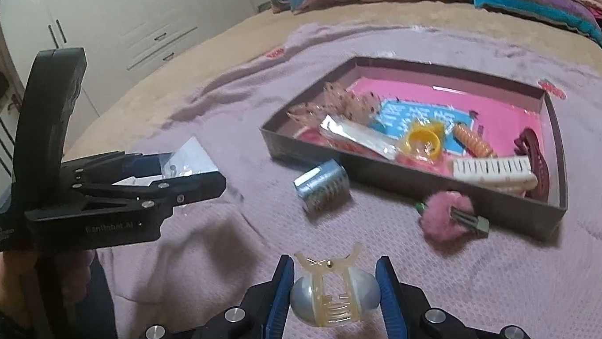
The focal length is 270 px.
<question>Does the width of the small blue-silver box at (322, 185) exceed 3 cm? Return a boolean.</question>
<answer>True</answer>
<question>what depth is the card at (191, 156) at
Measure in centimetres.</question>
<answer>19.2 cm</answer>
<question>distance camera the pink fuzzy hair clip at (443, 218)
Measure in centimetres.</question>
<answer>17.8 cm</answer>
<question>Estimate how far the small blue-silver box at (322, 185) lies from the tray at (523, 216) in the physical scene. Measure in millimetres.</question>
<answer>165 mm</answer>
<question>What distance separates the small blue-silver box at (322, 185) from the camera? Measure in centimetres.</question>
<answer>22.2 cm</answer>
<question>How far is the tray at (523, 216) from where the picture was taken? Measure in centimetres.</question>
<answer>17.1 cm</answer>
